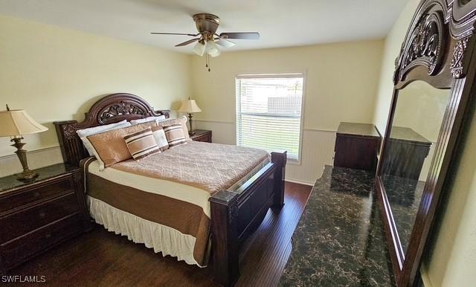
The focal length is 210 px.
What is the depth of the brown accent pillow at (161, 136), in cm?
293.2
